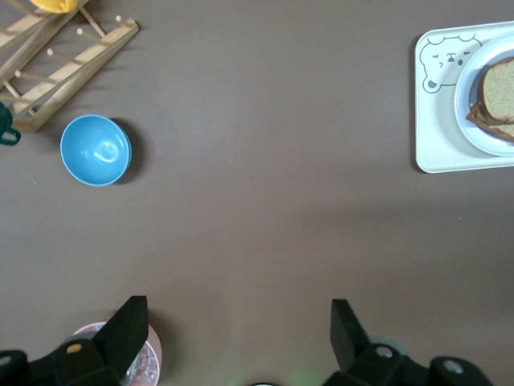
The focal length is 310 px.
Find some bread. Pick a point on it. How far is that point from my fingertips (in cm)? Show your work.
Where the fingertips would meet: pixel (240, 314), depth ≈ 16.4 cm
Bread: pixel (496, 84), depth ≈ 53.4 cm
Forward = object depth − fingertip depth = 53.4 − 16.4 = 37.0 cm
Right of the fingertips ≈ 42.0 cm
Down from the fingertips ≈ -25.7 cm
Straight-line distance = √(forward² + right² + down²) = √(37.0² + 42.0² + (-25.7)²) = 61.6 cm
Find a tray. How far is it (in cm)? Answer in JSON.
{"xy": [443, 149], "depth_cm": 61.5}
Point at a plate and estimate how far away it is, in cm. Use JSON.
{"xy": [499, 48], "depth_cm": 58.1}
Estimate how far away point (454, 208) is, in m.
0.64
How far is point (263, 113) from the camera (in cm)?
61.6
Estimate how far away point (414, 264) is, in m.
0.66
